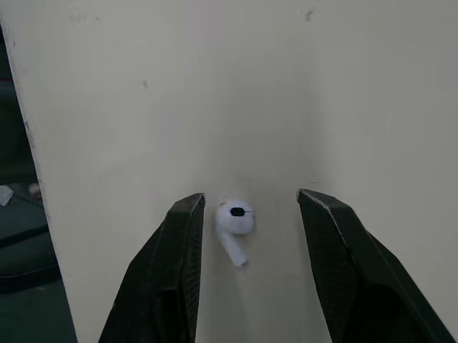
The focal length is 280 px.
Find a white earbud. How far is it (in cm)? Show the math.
Pixel: (234, 214)
Edge pixels: (231, 259), (237, 200)
Apparent span = √((237 − 231)² + (259 − 200)²) = 59 px
Real span ≈ 2.5 cm
Depth = focal length × real span ÷ apparent span = 280 × 2.5 ÷ 59 = 11.9 cm
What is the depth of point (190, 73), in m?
0.116
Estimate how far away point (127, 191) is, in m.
0.118
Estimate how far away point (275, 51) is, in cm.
12.0
